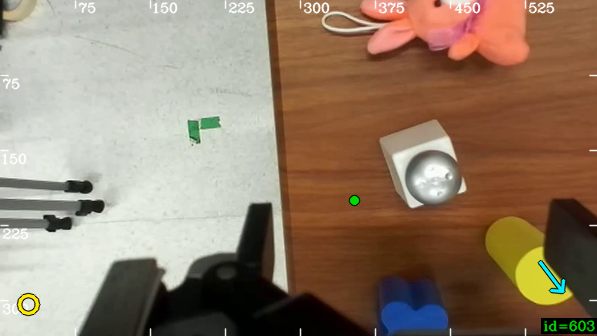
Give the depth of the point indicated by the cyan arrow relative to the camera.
Somewhere near 237 mm.

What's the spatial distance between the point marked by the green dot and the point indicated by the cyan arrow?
Approximately 125 mm.

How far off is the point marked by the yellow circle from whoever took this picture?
Maybe 1235 mm.

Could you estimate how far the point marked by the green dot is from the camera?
Depth: 311 mm.

